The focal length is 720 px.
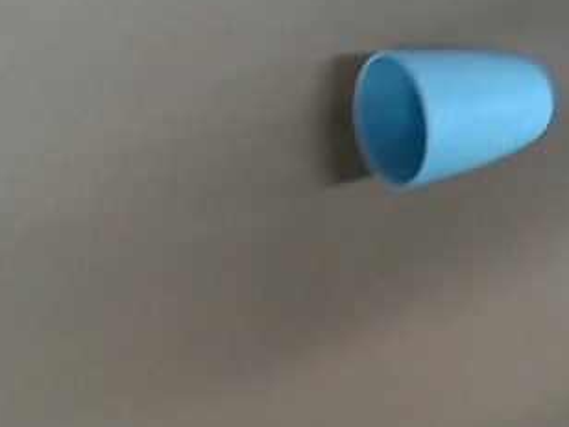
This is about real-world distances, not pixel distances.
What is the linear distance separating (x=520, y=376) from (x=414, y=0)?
1.043 feet

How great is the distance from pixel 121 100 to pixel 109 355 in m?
0.15

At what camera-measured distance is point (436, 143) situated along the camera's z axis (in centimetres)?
37.4

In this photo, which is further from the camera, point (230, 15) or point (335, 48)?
point (335, 48)

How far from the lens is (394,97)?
0.41 metres

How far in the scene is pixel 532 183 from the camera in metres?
0.50

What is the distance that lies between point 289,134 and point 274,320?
0.12m

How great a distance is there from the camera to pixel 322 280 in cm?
46.2

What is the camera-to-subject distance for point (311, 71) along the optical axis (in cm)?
41.4

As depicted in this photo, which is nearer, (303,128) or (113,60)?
(113,60)

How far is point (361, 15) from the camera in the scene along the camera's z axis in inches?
16.28

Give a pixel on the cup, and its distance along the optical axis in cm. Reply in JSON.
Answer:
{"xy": [453, 115], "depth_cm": 37.9}

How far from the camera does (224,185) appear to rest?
16.46 inches

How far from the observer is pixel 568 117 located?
0.49m

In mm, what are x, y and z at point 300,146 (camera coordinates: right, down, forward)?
(10, -39, 427)

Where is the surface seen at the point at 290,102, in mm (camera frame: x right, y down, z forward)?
(5, -63, 416)

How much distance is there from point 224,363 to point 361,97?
0.18 m

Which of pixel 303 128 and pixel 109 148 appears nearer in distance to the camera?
pixel 109 148
